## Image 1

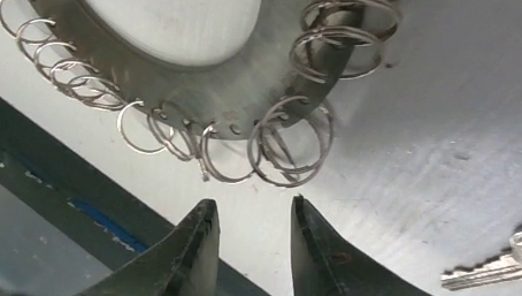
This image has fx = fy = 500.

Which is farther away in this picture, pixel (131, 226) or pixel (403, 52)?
Pixel (131, 226)
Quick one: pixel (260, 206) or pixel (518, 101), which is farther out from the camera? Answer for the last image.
Pixel (260, 206)
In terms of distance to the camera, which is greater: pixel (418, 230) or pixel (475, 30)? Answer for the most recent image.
Pixel (418, 230)
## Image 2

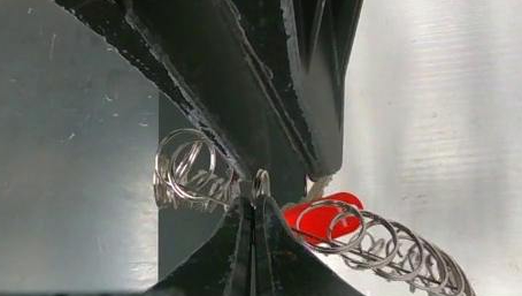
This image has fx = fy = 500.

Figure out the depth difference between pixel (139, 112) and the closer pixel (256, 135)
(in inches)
11.2 in
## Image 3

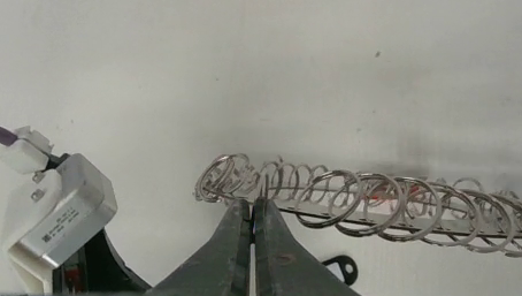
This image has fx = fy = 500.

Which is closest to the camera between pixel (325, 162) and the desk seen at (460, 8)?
The desk seen at (460, 8)
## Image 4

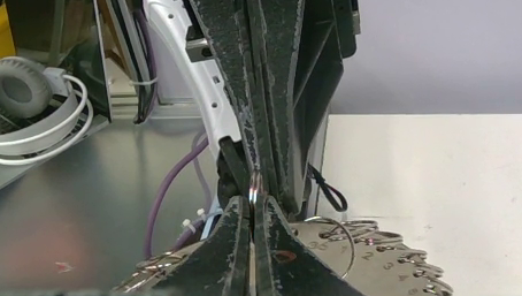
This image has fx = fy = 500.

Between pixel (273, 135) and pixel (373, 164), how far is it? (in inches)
19.3 in
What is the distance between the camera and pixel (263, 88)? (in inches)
6.8 in
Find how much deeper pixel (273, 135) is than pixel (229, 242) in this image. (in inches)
2.8 in
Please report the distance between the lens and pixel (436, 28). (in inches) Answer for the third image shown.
12.4 in
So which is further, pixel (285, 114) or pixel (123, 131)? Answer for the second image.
Pixel (123, 131)
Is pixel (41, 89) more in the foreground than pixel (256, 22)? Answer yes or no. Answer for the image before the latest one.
No
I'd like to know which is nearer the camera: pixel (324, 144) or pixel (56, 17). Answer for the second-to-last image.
Pixel (324, 144)
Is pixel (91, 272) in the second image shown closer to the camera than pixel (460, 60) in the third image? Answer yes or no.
No
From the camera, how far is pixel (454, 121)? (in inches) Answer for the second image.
13.4 in
